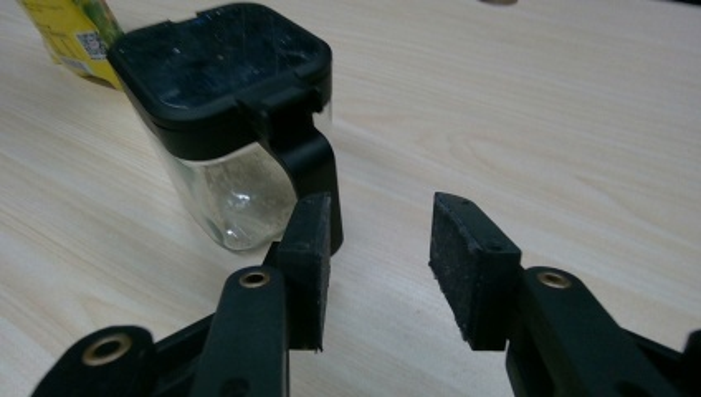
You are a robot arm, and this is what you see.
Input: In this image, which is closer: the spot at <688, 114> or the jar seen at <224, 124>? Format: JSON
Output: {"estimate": "jar seen at <224, 124>"}
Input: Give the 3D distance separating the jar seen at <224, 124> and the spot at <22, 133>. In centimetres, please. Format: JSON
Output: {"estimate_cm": 21.4}
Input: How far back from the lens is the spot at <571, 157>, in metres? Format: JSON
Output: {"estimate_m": 0.235}
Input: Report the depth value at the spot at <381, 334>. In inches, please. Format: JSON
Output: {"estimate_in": 6.2}
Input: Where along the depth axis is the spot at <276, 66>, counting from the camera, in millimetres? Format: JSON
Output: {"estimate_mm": 131}
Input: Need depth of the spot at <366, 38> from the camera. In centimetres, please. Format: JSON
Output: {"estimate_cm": 33.4}
